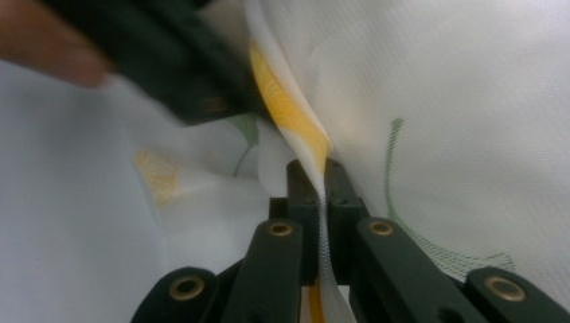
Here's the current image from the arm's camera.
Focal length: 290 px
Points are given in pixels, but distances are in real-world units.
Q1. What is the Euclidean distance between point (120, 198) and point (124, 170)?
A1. approx. 1.7 cm

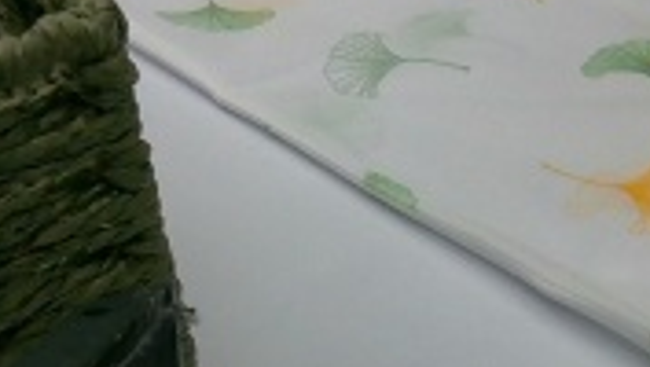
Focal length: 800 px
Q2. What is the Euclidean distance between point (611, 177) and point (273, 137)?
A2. approx. 13.1 cm

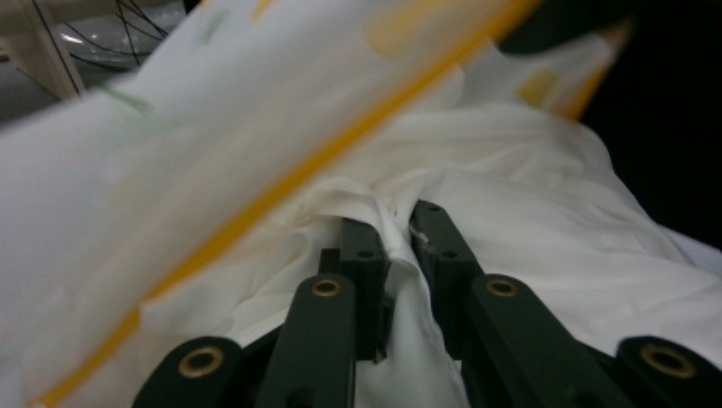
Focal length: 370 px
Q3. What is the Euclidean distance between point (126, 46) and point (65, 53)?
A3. approx. 49.7 cm

